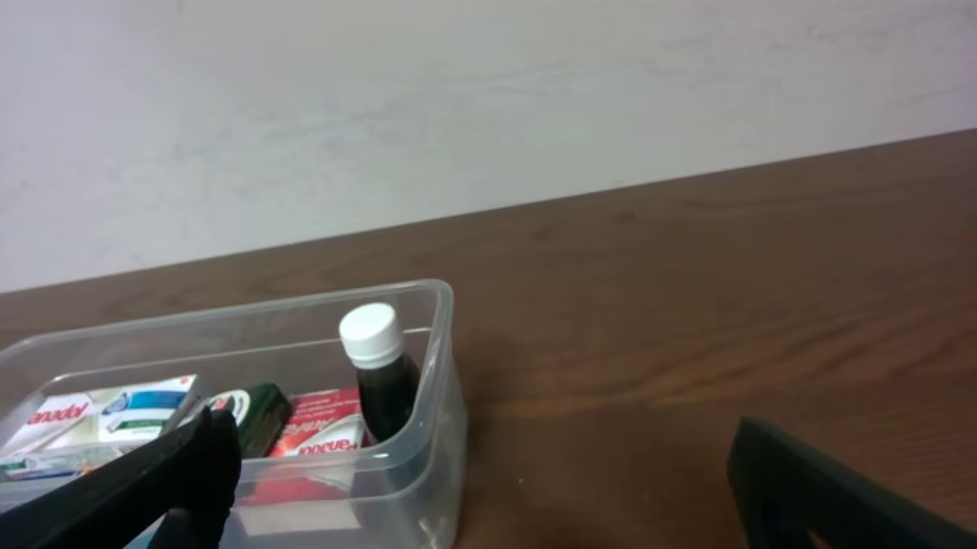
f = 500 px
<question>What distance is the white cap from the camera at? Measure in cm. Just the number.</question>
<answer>23.6</answer>
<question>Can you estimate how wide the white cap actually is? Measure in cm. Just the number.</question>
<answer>2.7</answer>
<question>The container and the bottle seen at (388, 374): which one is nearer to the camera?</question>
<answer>bottle</answer>
